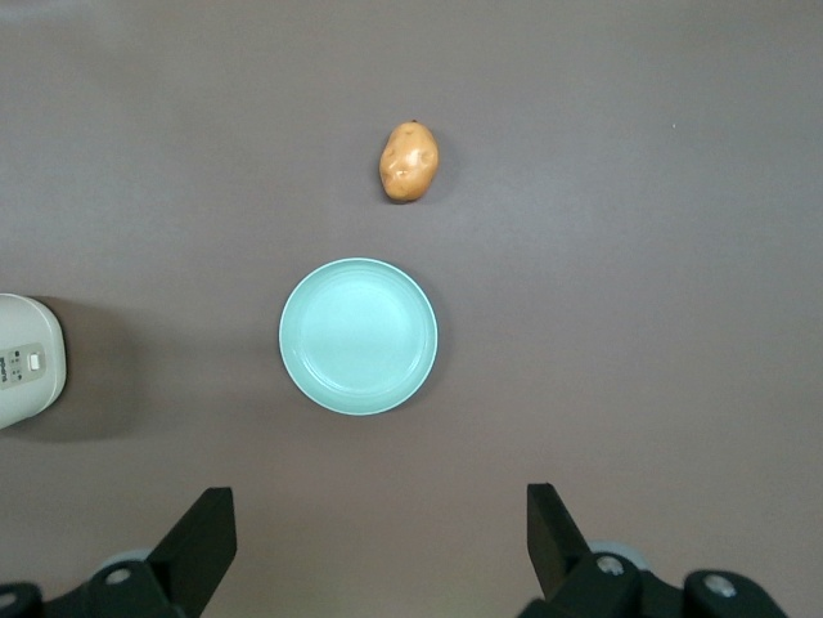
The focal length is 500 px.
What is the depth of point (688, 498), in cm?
66.2
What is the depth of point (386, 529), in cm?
66.7
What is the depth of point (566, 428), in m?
0.654
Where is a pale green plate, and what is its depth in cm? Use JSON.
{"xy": [359, 335], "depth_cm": 63.6}
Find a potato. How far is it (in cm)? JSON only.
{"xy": [409, 161], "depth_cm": 57.5}
